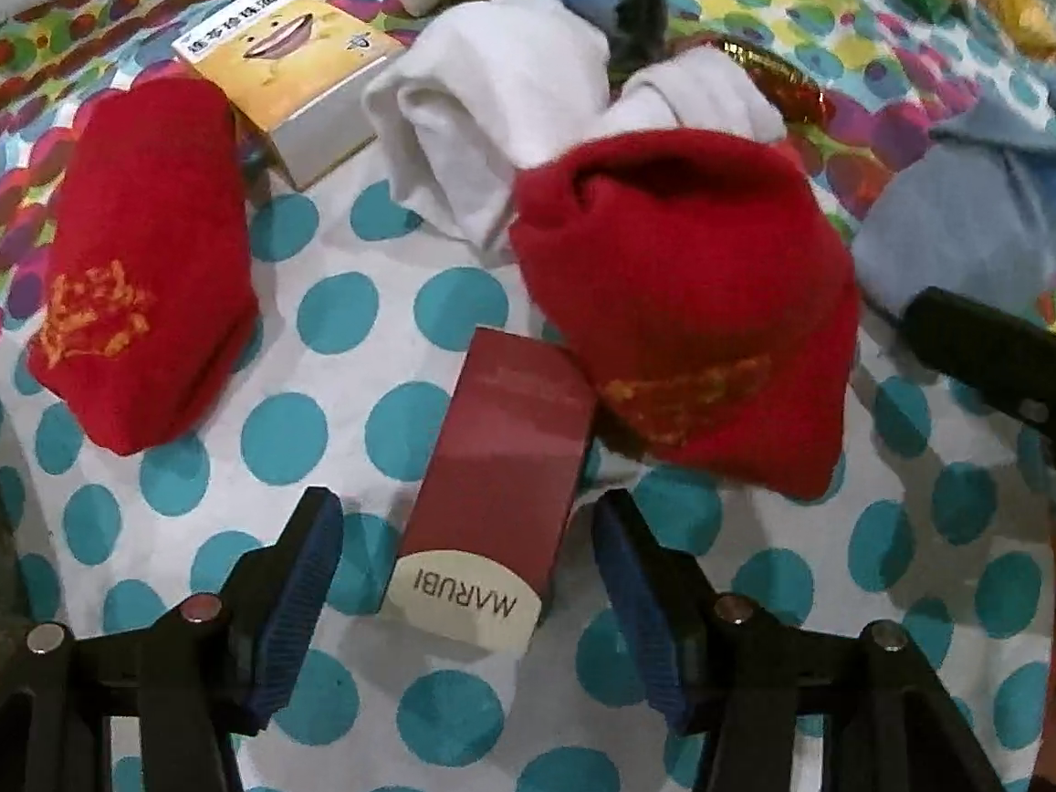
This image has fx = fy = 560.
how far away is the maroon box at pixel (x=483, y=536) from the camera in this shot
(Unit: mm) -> The camera is 97mm from the maroon box at pixel (x=483, y=536).
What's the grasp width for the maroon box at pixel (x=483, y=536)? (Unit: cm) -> 3cm wide.
